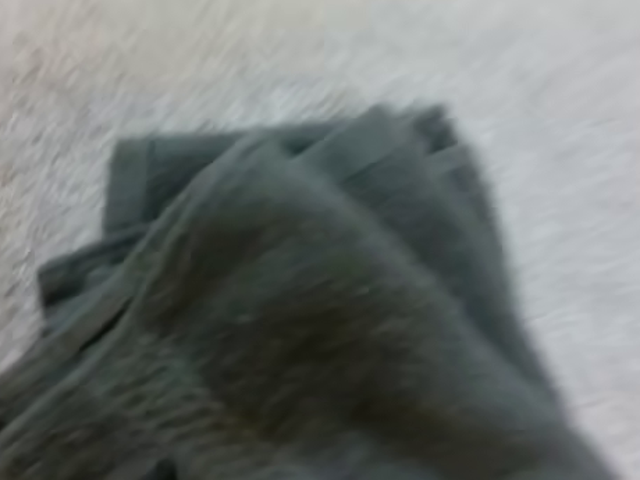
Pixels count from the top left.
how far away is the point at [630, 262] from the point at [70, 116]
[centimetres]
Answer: 20.6 centimetres
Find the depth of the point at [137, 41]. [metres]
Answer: 0.315 metres
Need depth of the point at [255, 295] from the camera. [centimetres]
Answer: 24.2 centimetres
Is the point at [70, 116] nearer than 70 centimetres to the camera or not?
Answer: yes
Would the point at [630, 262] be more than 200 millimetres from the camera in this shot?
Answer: yes
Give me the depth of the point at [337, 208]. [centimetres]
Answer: 24.0 centimetres
